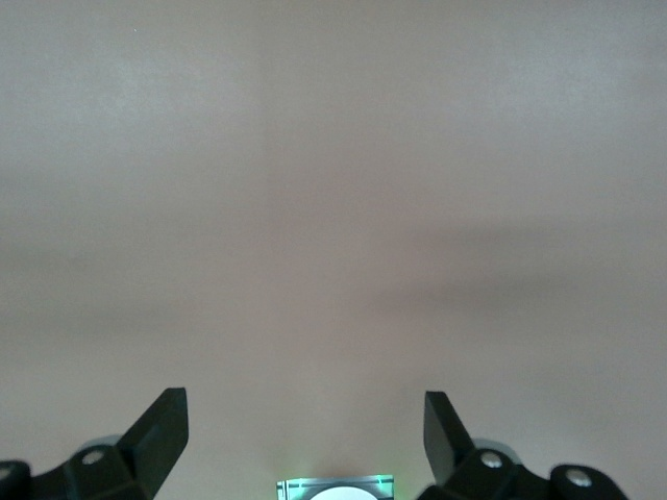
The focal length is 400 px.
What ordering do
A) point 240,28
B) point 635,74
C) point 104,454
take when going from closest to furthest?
point 104,454, point 240,28, point 635,74

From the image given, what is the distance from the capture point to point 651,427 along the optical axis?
671 millimetres

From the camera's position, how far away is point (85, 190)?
0.529 m

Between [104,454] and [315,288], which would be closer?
[104,454]

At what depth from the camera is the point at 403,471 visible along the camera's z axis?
0.673m

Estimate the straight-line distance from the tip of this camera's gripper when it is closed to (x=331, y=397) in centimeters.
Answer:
49.4

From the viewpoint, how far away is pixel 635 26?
1.663 ft

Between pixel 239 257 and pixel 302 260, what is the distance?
0.089m

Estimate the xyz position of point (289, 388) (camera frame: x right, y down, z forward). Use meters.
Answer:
(-0.072, 0.210, 0.620)

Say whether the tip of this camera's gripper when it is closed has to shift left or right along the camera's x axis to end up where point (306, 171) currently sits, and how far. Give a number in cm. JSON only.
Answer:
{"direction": "left", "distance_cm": 2.8}

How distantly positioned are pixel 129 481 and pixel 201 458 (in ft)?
2.096

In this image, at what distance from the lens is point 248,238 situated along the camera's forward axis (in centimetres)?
55.6

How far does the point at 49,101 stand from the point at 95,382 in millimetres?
400

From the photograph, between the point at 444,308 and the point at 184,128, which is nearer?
the point at 184,128

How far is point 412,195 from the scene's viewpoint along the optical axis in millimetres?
550

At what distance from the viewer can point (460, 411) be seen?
64.6 cm

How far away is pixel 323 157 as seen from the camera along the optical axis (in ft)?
1.746

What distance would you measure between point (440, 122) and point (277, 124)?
8.34 inches

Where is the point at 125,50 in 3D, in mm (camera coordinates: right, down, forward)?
(-257, -246, 488)

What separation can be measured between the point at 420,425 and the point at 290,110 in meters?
0.519

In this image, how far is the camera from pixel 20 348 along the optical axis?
583 millimetres

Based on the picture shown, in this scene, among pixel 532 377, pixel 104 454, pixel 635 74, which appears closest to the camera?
pixel 104 454

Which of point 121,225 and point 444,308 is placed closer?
point 121,225

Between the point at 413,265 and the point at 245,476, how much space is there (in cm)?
44.6

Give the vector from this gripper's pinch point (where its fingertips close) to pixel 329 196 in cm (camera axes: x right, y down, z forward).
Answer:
(0.2, -13.4, 38.2)

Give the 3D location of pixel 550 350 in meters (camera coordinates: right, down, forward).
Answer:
(0.334, 0.154, 0.624)

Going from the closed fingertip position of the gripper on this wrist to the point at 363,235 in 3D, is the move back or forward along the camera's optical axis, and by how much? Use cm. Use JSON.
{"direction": "forward", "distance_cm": 39.9}
